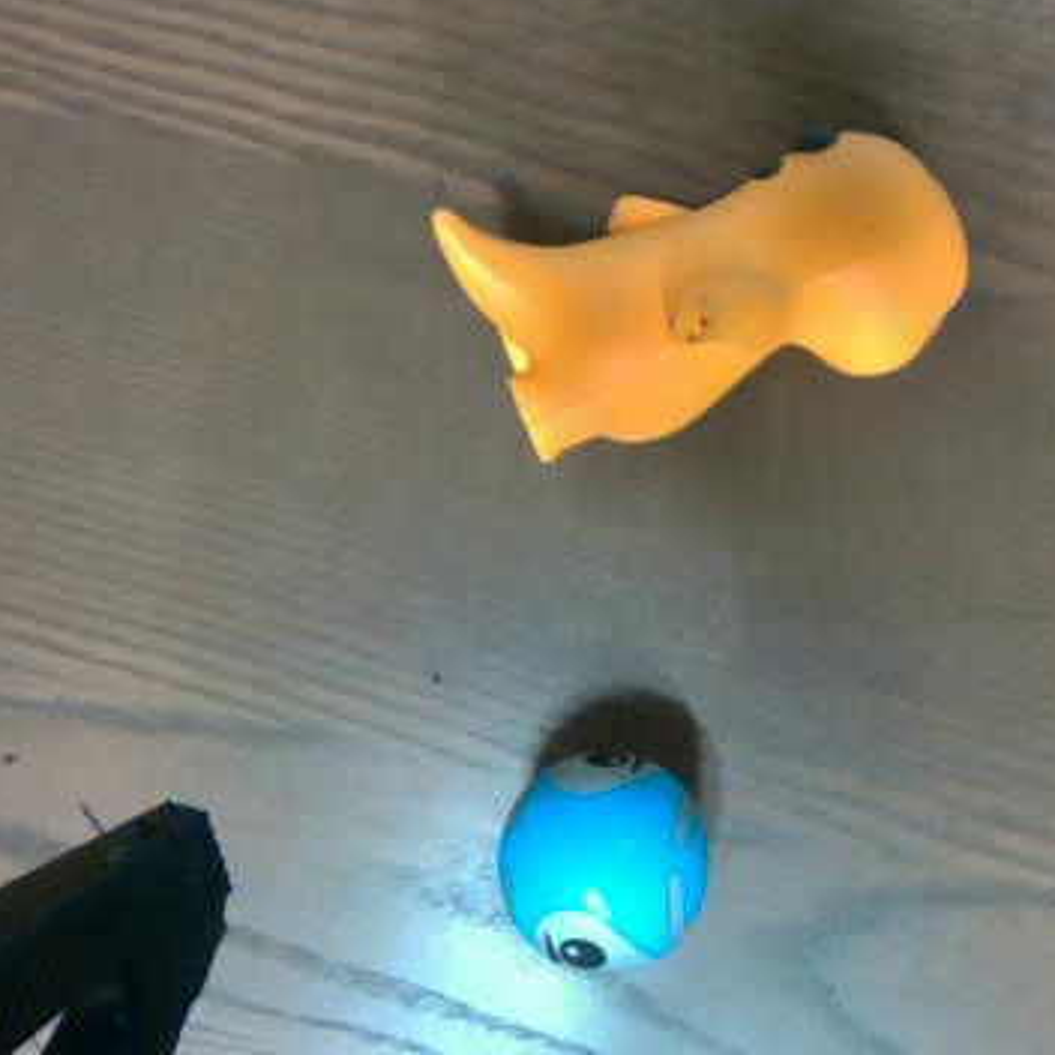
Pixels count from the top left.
How wide is the blue ball, for grasping purposes?
A. 30 mm B. 16 mm C. 57 mm
C. 57 mm
